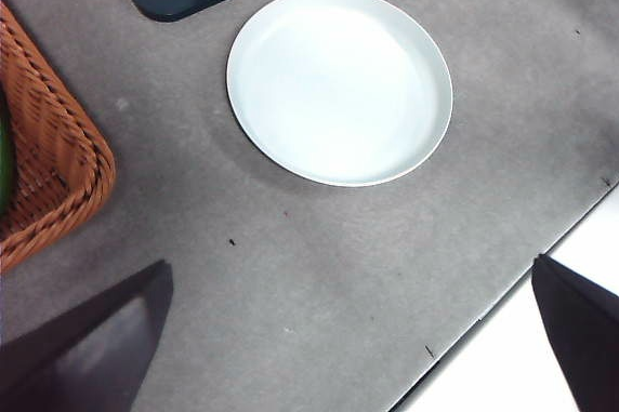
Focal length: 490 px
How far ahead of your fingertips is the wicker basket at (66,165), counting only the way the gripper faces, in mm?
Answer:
195 millimeters
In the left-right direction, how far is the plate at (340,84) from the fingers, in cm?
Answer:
left by 1.3 centimeters
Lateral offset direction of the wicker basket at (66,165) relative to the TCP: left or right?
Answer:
left
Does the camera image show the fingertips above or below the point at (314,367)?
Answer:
above
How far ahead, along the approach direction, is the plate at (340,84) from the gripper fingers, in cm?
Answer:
31.0 centimeters
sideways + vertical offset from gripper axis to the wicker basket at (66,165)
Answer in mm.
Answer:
left by 190 millimeters / down by 50 millimeters
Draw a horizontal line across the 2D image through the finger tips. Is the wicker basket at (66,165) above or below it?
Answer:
above
